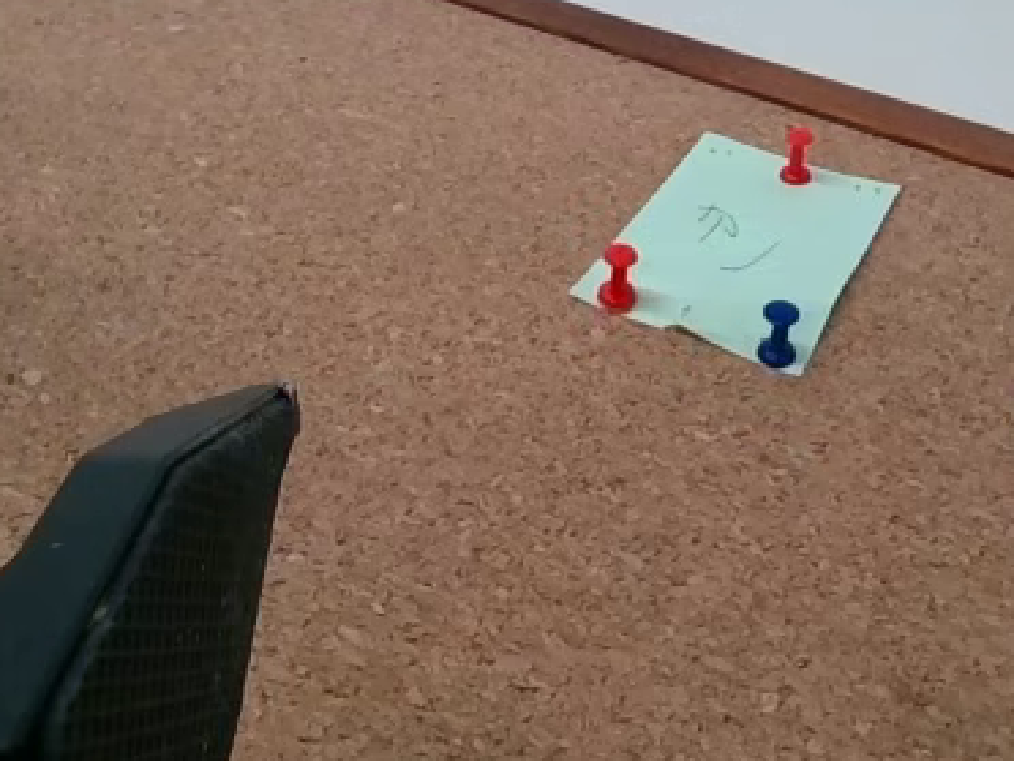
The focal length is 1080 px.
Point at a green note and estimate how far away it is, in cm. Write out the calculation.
Pixel: (734, 238)
Edge pixels: (642, 211), (846, 281)
Size in pixels = √((846 - 642)² + (281 - 211)²) = 216 px
Actual size ≈ 5.1 cm
Distance = focal length · actual size / size in pixels = 1080 · 5.1 / 216 = 25.5 cm
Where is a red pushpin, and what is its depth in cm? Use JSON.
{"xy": [617, 293], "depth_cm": 23.0}
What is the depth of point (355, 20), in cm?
34.2
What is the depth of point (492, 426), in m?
0.203
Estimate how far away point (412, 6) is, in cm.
35.2
